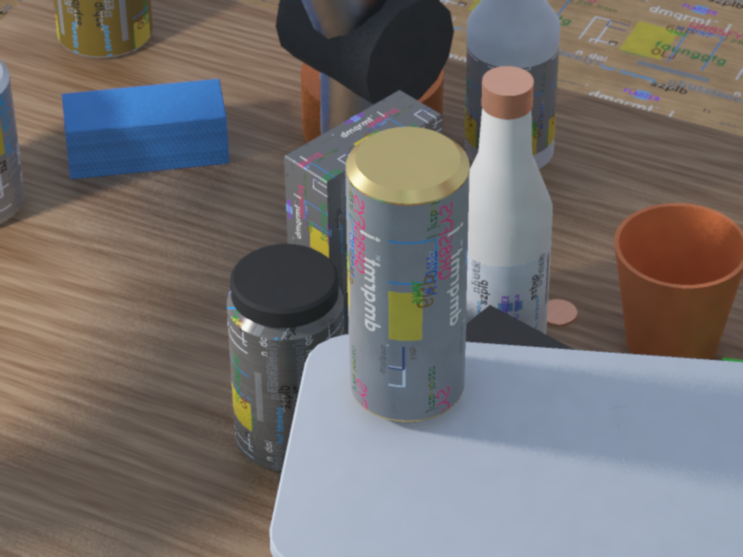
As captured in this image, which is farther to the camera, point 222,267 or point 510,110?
point 222,267

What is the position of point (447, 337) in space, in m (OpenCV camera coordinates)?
(0.034, 0.026, 1.036)

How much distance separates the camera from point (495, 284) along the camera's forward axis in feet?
4.674

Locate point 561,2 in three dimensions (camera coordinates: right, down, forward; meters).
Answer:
(0.288, -0.419, 3.540)

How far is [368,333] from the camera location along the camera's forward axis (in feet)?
3.396

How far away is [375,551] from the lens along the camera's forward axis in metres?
1.004

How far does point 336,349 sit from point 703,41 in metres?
2.437

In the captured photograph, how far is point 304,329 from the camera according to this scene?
1.369 metres

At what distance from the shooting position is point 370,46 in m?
1.481

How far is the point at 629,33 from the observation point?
11.395 ft

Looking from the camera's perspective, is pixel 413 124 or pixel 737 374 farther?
pixel 413 124

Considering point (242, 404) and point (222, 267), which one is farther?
point (222, 267)

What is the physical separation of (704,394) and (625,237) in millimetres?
431

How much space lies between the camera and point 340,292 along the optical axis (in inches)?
55.01

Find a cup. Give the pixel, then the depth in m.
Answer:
(680, 260), 1.533 m

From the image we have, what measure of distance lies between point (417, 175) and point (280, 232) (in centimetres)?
64.3

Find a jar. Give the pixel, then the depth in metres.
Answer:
(277, 340), 1.367 metres

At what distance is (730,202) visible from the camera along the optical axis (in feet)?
5.402

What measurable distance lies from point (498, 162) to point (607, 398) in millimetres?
332
